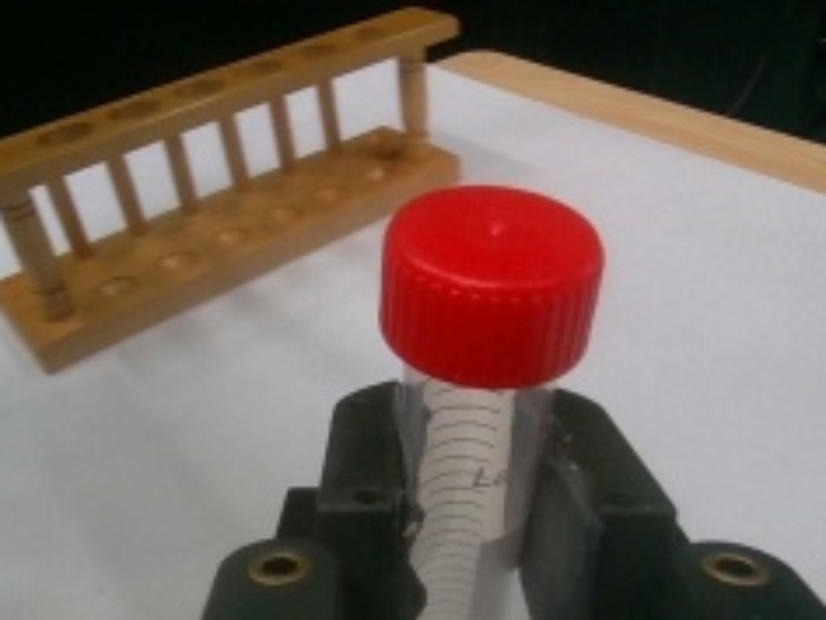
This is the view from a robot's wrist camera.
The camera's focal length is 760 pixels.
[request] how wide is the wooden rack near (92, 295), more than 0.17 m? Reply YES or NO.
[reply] NO
